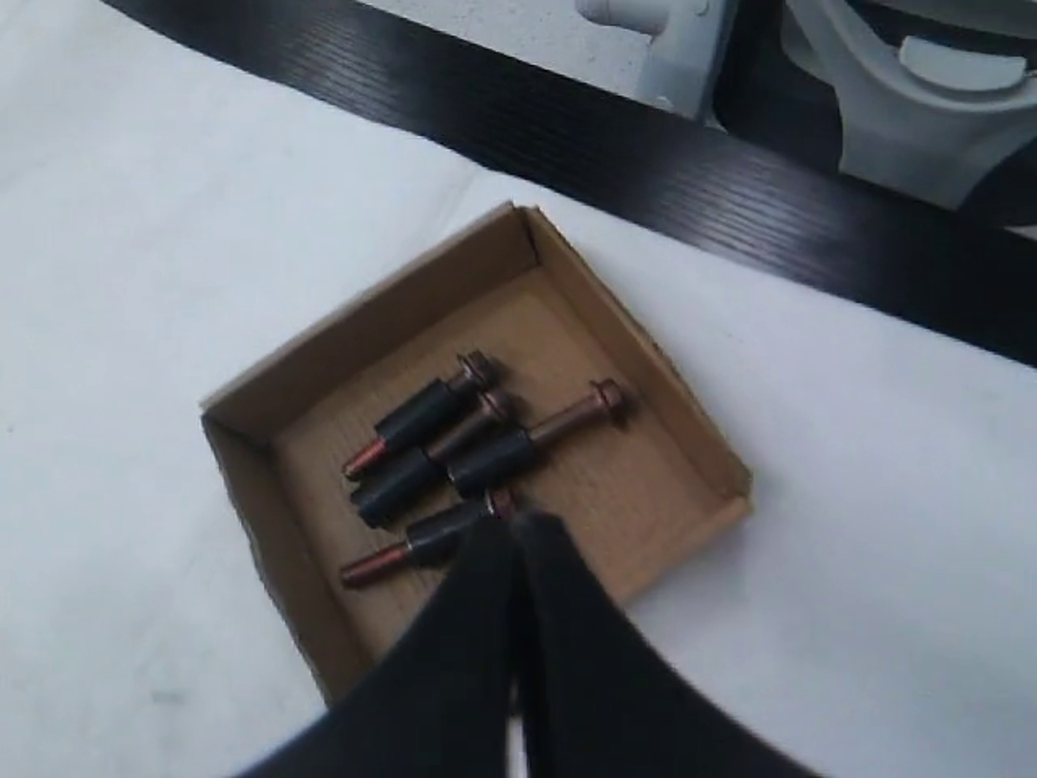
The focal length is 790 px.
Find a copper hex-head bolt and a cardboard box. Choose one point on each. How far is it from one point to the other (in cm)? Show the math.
Copper hex-head bolt: at (430, 409), depth ~ 31.3 cm
Cardboard box: at (642, 493), depth ~ 30.0 cm
Gap in the image plane ~ 8.8 cm
Depth gap = 31.3 - 30.0 = 1.3 cm
Straight-line distance = sqrt(gap in the image plane**2 + depth gap**2) = sqrt(8.8**2 + 1.3**2) = 8.9 cm
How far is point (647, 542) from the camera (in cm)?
29.3
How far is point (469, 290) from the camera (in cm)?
33.7
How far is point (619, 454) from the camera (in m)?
0.31
